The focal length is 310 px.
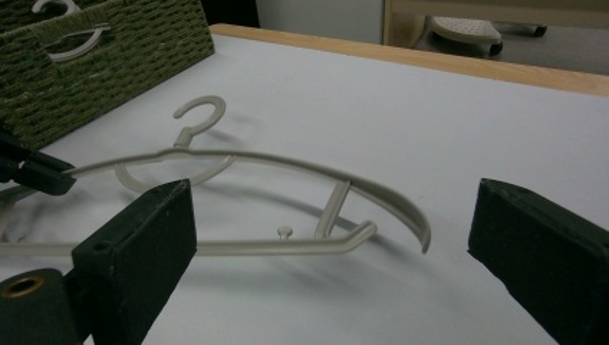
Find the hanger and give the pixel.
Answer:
(287, 166)

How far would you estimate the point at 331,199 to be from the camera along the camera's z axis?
26.9cm

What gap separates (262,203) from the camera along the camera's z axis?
276 mm

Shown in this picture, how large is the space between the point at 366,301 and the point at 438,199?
0.350 ft

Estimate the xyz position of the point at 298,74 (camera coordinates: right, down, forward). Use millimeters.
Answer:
(-9, -139, 443)

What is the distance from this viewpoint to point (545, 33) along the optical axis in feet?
5.543

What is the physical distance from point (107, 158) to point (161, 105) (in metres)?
0.110

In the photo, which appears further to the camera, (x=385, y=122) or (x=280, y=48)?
(x=280, y=48)

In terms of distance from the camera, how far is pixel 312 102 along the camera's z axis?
1.260ft

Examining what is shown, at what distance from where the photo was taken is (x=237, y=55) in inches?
20.46

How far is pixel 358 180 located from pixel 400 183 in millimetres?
36

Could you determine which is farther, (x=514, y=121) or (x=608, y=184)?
(x=514, y=121)

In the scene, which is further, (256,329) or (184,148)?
(184,148)

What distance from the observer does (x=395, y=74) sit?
0.409 m

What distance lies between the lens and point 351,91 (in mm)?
391

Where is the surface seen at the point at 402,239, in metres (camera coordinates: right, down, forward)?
(0.074, 0.050, 0.232)

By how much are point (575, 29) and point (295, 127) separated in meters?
2.116

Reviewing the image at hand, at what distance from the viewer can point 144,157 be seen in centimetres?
33.5
